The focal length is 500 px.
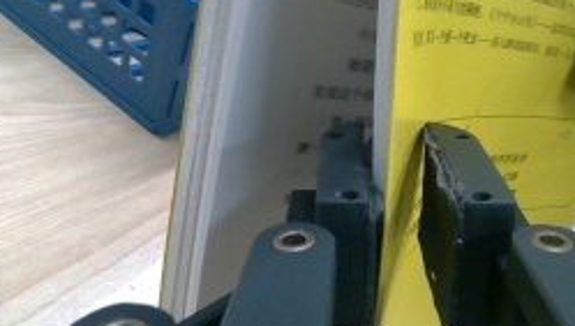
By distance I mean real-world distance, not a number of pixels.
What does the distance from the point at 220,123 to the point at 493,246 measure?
0.185ft

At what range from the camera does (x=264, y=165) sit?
0.115m

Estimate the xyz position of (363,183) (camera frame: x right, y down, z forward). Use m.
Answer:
(0.014, 0.004, 0.088)

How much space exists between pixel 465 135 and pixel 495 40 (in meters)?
0.024

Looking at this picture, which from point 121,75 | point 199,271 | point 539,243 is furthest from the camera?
point 121,75

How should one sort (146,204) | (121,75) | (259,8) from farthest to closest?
1. (121,75)
2. (146,204)
3. (259,8)

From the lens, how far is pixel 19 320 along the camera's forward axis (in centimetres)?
20.3

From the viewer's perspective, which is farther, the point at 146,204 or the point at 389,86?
the point at 146,204

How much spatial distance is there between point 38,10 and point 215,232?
0.920ft

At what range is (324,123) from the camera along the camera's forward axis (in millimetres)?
122

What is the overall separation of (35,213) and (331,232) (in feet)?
0.655

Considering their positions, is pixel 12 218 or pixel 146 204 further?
pixel 146 204

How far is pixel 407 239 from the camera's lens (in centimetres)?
10.5

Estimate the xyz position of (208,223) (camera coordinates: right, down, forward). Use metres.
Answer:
(-0.016, 0.013, 0.110)

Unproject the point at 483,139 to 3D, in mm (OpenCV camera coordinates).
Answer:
(50, -6, 123)

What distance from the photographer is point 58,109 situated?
301 mm

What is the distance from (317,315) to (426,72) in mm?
54

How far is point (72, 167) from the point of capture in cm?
27.2

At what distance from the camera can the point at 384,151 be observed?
0.091 metres

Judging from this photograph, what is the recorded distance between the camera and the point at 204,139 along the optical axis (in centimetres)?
10.4

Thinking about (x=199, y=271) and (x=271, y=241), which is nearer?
(x=271, y=241)

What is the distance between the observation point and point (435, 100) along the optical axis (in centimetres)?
9.8
